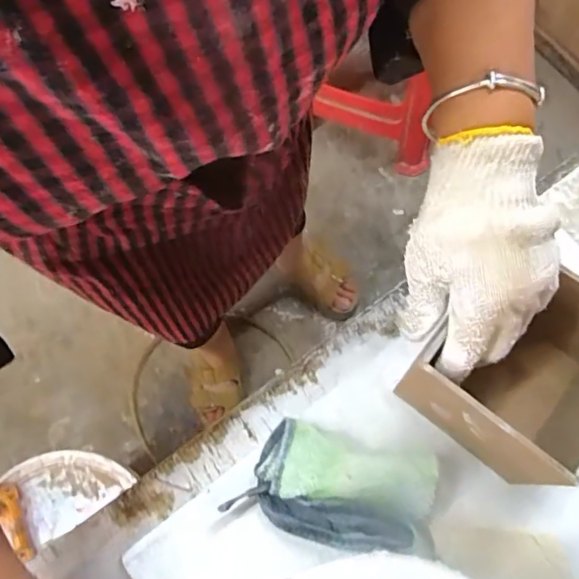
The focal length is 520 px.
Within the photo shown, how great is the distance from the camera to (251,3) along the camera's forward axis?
18.5 cm

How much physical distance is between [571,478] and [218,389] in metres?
0.814

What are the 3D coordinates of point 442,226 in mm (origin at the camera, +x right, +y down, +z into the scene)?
(86, -35, 289)

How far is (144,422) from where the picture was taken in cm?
110.9

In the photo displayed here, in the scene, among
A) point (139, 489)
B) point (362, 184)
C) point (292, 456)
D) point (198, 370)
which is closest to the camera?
point (292, 456)

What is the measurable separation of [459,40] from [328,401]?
0.270 m

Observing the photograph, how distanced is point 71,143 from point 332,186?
3.597 ft

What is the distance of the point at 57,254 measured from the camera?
456 millimetres

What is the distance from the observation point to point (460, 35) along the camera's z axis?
0.905 ft

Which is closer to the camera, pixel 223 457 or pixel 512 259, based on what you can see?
pixel 512 259

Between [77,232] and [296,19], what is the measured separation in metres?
0.306

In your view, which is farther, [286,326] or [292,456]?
[286,326]

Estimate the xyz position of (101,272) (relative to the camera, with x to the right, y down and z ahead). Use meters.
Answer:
(-0.180, -0.015, 0.508)

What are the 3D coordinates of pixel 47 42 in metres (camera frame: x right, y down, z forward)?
(-0.073, -0.075, 0.165)

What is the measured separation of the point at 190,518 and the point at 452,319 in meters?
0.245

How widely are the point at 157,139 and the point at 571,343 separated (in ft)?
1.109

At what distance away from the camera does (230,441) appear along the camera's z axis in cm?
41.2

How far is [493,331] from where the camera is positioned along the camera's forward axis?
0.292 meters

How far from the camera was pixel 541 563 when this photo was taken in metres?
0.353

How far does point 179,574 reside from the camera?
1.225 ft

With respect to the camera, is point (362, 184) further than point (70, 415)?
Yes

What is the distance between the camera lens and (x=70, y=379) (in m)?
1.158

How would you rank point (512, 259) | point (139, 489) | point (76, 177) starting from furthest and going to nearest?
point (139, 489)
point (512, 259)
point (76, 177)
